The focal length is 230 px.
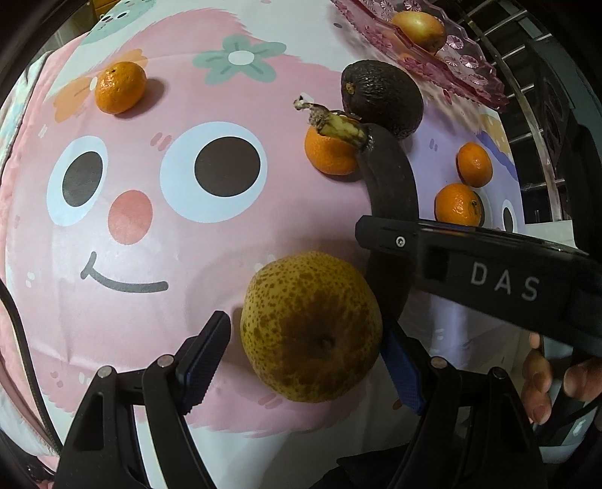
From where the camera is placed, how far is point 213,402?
122mm

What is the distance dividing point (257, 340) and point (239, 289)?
0.050 meters

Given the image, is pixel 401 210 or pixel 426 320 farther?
pixel 426 320

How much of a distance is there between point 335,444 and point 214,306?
15.1 cm

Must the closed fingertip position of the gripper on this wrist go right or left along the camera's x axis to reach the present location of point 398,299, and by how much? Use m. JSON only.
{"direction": "right", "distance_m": 0.060}

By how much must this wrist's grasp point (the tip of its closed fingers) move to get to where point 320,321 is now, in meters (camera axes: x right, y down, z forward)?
(0.008, -0.011, -0.049)

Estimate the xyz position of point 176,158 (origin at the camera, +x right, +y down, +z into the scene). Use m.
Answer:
(-0.076, -0.060, 0.120)

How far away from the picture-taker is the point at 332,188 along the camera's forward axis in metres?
0.146

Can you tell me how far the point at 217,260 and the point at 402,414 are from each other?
20.6cm

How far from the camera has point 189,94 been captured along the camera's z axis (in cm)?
12.1

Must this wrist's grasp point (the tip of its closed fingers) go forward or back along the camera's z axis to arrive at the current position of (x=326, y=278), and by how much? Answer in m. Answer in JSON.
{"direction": "back", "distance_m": 0.043}

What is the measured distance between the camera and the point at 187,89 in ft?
0.393

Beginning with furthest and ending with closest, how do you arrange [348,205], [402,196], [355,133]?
[348,205] > [402,196] > [355,133]

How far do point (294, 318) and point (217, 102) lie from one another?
145mm

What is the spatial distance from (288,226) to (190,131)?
0.091m

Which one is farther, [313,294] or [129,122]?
[129,122]

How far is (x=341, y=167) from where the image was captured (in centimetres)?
12.5

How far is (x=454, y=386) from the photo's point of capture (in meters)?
0.056

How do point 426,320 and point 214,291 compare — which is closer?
point 214,291

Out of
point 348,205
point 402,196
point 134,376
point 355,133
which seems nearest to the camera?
point 134,376

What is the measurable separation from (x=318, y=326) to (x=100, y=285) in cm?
13.3

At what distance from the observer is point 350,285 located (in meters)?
0.088

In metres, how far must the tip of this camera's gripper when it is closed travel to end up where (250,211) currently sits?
0.067

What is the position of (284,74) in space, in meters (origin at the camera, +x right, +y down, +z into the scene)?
(-0.012, -0.139, 0.140)

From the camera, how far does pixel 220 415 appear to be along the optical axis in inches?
4.81

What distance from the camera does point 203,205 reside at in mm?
125

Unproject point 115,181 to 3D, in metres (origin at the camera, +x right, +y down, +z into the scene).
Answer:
(-0.117, -0.047, 0.108)
